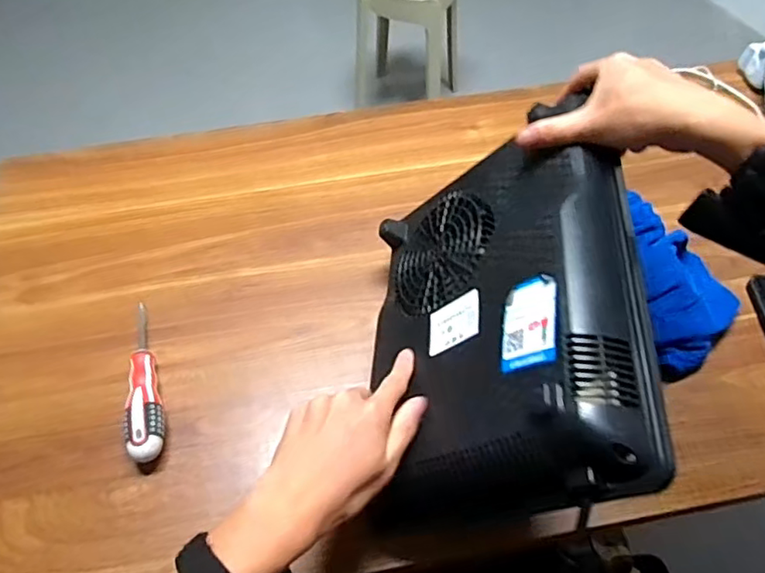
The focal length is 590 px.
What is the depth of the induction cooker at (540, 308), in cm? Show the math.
Edges: (516, 145), (516, 511)
True span parallel to the image plane ≈ 30.0 cm
Apparent span = 511 - 145 = 366 px
Depth = focal length × true span / apparent span = 590 × 30.0 / 366 = 48.4 cm
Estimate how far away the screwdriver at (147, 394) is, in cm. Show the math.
Edges: (143, 303), (142, 466)
True span parallel to the image plane ≈ 16.6 cm
Apparent span = √((143 - 142)² + (466 - 303)²) = 163 px
Depth = focal length × true span / apparent span = 590 × 16.6 / 163 = 60.1 cm
